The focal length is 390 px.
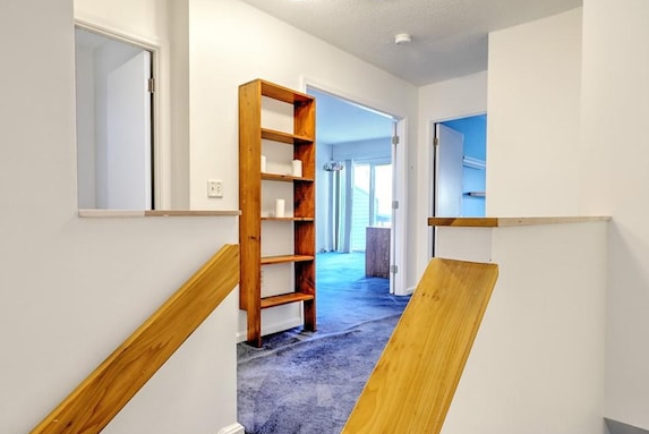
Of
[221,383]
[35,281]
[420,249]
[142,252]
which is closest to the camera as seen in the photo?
[35,281]

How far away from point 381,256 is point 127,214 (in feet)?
15.5

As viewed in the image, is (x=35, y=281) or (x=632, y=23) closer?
(x=35, y=281)

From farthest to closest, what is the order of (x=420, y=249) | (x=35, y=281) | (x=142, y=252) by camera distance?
(x=420, y=249)
(x=142, y=252)
(x=35, y=281)

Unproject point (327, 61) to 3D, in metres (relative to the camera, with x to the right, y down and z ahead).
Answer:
(0.03, -1.29, 3.31)

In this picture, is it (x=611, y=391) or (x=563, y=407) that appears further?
(x=611, y=391)

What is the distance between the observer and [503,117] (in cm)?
313

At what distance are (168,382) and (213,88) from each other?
1.86 meters

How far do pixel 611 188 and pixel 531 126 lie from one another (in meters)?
1.58

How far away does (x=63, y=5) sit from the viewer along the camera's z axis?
104 cm

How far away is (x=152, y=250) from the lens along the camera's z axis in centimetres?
121

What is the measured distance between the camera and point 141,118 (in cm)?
254

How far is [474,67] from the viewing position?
3.77 metres

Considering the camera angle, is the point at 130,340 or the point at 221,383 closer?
the point at 130,340

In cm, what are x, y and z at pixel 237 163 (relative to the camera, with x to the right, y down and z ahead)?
(-58, -36, 266)

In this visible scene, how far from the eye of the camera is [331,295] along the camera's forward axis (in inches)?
171

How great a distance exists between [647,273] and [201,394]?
5.72ft

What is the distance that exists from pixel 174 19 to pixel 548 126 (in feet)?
8.86

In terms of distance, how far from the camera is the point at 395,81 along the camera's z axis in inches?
160

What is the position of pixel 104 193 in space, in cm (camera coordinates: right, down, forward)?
(-164, -18, 298)

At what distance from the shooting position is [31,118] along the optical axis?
984 millimetres

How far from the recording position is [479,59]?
3.59m

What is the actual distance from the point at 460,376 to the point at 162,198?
7.32 ft
